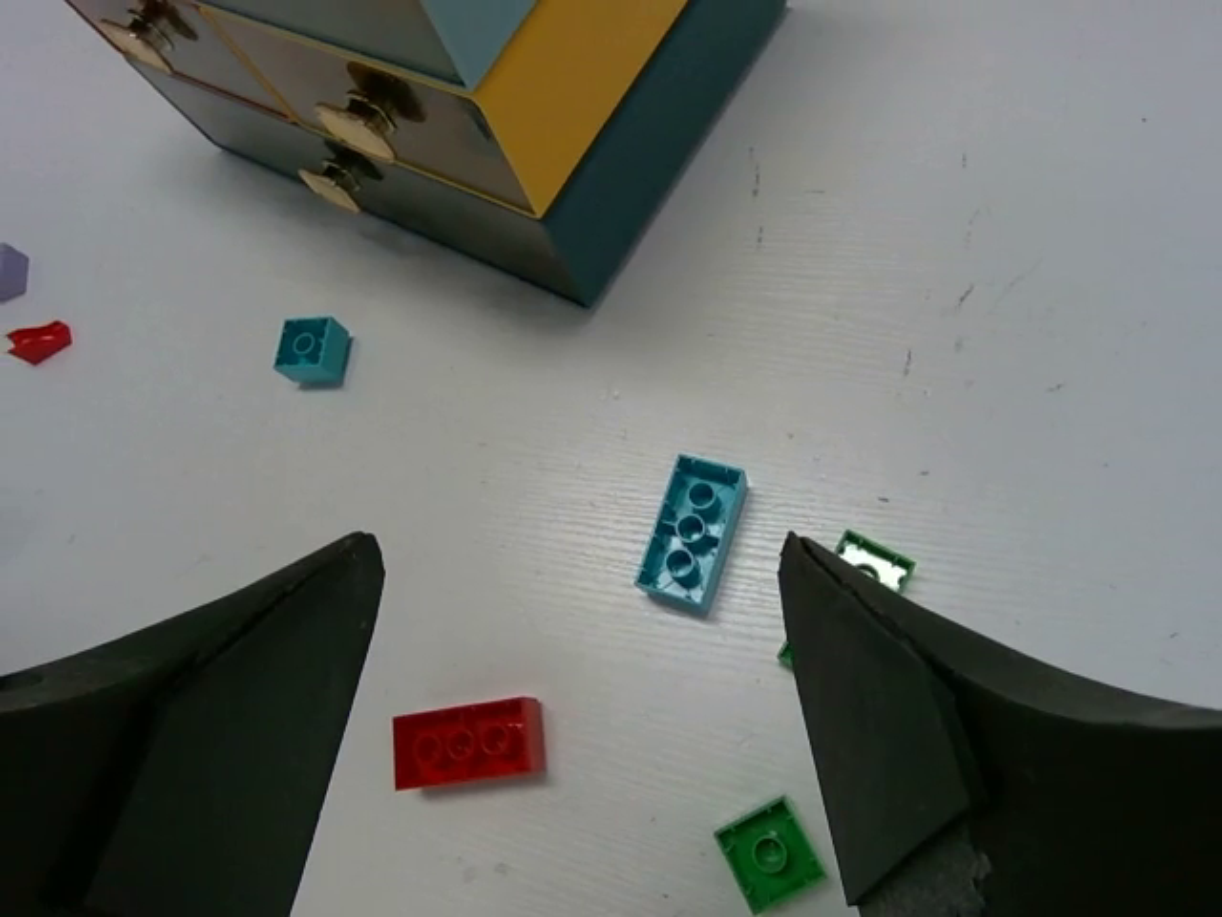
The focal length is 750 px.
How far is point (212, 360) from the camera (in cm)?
46.4
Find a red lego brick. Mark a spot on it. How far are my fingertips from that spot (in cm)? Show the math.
Where the fingertips would meet: at (579, 553), depth ≈ 14.9 cm
Red lego brick: at (489, 740), depth ≈ 32.9 cm
Ahead = object depth - fingertip depth = 32.9 - 14.9 = 18.0 cm
Right of the fingertips ≈ -4.7 cm
Down from the fingertips ≈ 10.3 cm
Total distance = √(ahead² + right² + down²) = √(18.0² + (-4.7)² + 10.3²) = 21.3 cm
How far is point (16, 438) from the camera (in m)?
0.49
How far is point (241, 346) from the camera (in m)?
0.46
